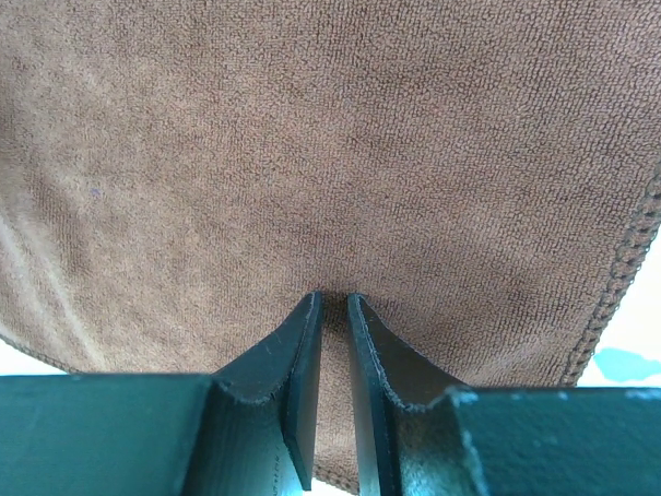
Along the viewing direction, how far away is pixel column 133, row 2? ~13.2 cm
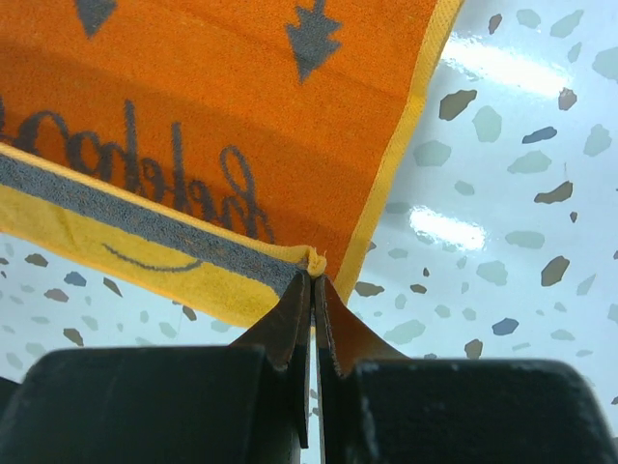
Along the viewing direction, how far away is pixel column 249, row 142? ~20.8 cm
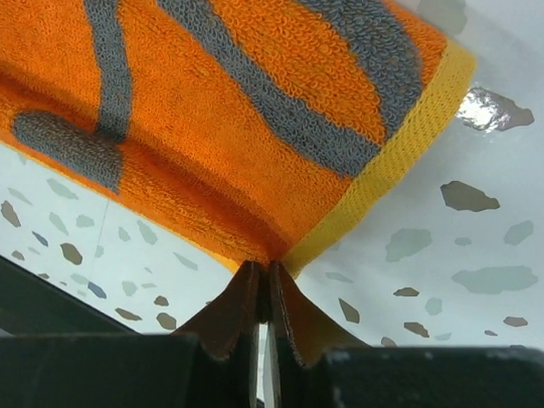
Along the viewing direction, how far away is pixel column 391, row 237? ~15.2 cm
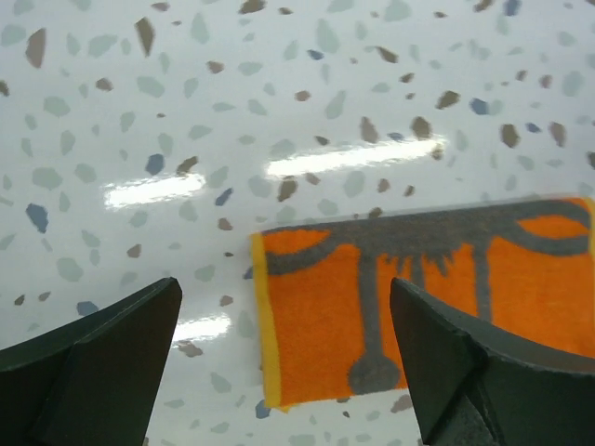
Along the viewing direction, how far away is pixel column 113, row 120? ~25.3 cm
